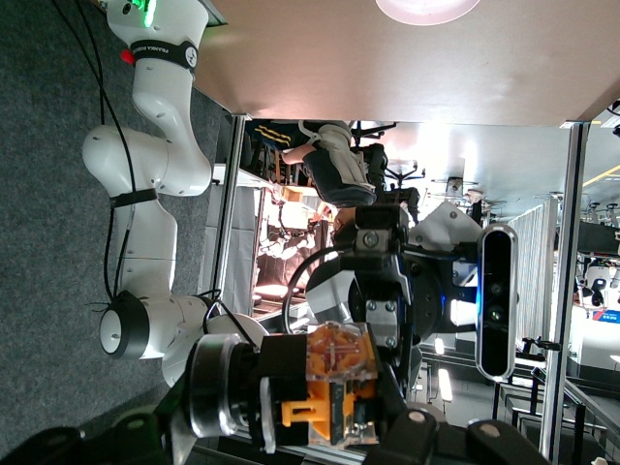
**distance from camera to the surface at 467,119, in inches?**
49.9 inches

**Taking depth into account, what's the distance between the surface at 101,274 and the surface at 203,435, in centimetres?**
100.3 centimetres

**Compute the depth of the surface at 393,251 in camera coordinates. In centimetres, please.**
26.9 centimetres

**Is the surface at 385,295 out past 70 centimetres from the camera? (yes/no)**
no

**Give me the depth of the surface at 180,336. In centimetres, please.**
60.1 centimetres

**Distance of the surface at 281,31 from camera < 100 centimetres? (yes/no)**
yes

